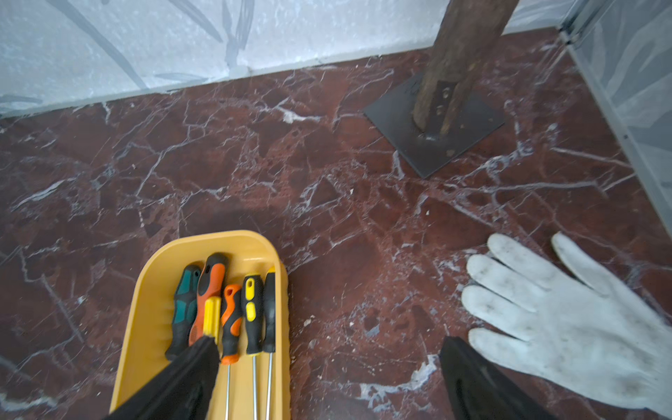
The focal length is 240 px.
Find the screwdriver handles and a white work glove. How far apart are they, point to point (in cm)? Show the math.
Screwdriver handles: at (212, 287), depth ≈ 28.1 cm
White work glove: at (567, 327), depth ≈ 23.8 cm
Offset across the image ≈ 38.1 cm
Depth offset = 28.1 − 23.8 = 4.3 cm
Straight-line distance = √(offset across the image² + depth offset²) = √(38.1² + 4.3²) = 38.3 cm
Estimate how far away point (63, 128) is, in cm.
46.6
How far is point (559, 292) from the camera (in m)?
0.249
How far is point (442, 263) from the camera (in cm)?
28.3
